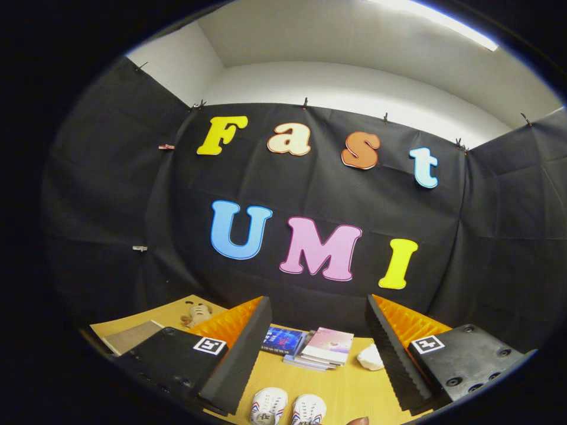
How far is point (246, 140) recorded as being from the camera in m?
1.19

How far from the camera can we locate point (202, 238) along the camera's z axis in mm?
1117

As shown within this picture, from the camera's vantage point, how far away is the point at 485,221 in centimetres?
65.3

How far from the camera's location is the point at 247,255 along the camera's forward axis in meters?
1.02

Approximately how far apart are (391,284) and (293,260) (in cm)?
55.2

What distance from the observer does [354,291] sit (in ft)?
2.85

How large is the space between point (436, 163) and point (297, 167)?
2.965ft

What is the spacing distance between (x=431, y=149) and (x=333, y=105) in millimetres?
786

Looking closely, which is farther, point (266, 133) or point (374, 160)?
point (266, 133)

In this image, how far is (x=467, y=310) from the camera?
21.12 inches

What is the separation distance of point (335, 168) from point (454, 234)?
0.88 metres

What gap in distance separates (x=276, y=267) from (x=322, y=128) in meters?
0.98

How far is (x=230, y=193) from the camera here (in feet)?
3.68

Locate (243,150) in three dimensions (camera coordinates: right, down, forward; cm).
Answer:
(-26.9, -45.3, 117.1)

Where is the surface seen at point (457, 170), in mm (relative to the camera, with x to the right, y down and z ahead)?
(1145, -358, 887)

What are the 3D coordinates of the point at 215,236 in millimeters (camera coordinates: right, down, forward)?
(-401, 157, 1083)

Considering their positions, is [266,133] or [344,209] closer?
[344,209]

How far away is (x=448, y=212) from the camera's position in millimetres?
860

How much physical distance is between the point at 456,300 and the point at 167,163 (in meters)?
2.20

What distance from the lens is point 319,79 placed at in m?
1.28

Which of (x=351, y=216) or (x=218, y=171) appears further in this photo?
(x=218, y=171)

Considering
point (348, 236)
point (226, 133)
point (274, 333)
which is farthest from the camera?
point (226, 133)

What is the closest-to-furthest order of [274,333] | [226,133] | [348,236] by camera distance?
[274,333], [348,236], [226,133]
